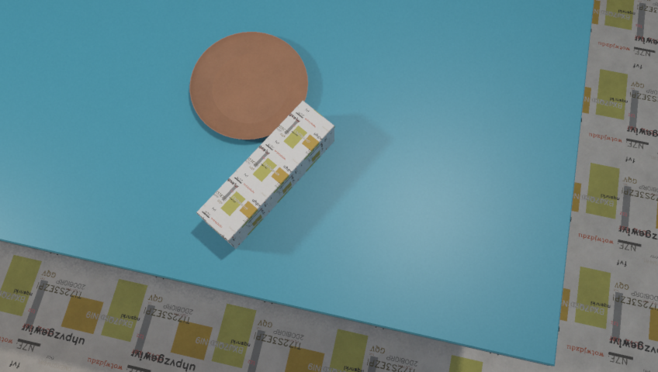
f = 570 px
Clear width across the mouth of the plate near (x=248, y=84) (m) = 0.18
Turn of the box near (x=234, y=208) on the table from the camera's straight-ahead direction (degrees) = 42
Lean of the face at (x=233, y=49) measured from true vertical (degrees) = 68
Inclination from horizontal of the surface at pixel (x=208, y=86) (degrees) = 20
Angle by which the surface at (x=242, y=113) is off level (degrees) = 0
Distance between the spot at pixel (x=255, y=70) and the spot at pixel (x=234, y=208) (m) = 0.25
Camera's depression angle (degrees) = 74
